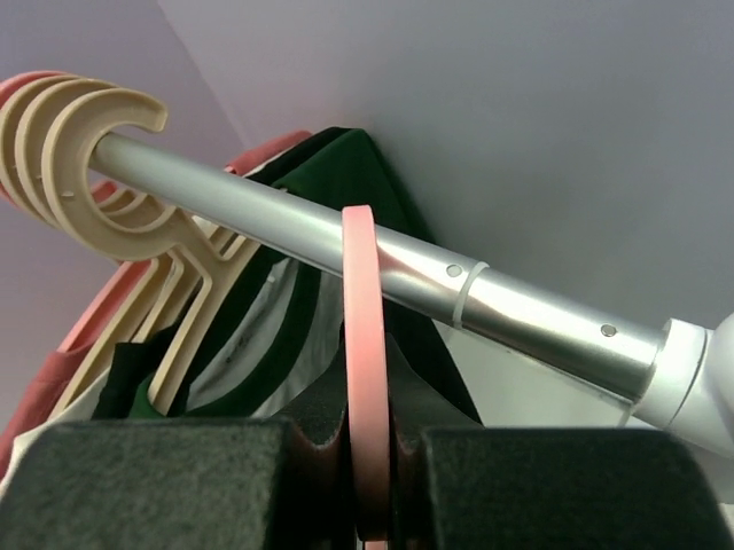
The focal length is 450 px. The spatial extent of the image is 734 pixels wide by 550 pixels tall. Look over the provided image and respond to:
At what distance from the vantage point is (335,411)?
0.284 feet

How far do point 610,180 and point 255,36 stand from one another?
362mm

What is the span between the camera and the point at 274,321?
0.346 metres

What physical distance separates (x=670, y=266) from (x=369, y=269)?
36.8cm

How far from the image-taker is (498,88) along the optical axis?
334 mm

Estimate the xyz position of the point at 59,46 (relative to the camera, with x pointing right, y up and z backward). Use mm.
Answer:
(-316, 235, -444)

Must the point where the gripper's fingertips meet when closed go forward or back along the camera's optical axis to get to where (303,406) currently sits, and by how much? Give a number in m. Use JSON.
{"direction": "back", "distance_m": 0.060}

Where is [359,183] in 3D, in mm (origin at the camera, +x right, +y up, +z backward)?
(-15, 90, -412)

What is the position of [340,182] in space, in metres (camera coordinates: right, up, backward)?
(-0.031, 0.085, -0.387)

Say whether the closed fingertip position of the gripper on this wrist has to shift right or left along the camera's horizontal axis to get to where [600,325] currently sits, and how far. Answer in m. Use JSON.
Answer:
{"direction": "right", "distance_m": 0.053}

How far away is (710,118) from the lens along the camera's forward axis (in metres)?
0.265

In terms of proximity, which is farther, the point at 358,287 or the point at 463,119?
the point at 463,119

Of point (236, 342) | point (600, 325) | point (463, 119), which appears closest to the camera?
point (600, 325)

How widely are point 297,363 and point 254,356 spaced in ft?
0.140

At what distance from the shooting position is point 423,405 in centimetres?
9.0

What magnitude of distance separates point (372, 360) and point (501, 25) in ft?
0.948

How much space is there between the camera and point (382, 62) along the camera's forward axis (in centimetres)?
38.0

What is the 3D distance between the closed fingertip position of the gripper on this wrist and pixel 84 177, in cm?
15.1

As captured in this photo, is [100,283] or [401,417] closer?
[401,417]

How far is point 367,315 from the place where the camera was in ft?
0.308

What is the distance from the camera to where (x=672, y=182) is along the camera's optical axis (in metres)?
0.311

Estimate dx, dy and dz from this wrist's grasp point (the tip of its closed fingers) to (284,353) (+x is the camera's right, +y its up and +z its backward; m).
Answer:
(-0.068, -0.037, -0.195)

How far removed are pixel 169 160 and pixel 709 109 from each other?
11.64 inches

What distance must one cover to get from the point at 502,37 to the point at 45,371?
354 millimetres

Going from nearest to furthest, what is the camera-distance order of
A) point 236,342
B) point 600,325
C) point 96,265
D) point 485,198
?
point 600,325 < point 236,342 < point 485,198 < point 96,265

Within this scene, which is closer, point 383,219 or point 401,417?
point 401,417

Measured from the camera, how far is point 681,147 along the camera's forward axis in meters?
0.288
